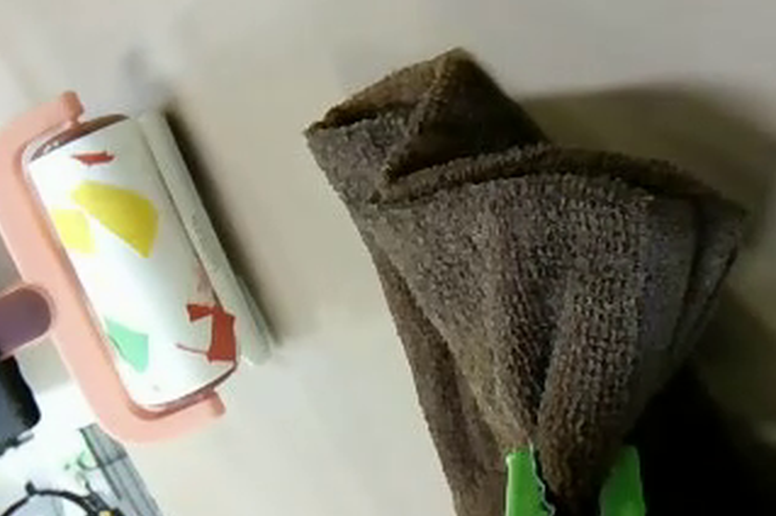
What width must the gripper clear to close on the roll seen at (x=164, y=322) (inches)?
Just about 1.7 in.
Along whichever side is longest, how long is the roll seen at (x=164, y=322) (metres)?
Looks like 0.101 m.
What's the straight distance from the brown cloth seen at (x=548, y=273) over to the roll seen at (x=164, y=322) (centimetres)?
My estimate is 20.5 cm.
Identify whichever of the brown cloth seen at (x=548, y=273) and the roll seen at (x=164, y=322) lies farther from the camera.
It would be the roll.
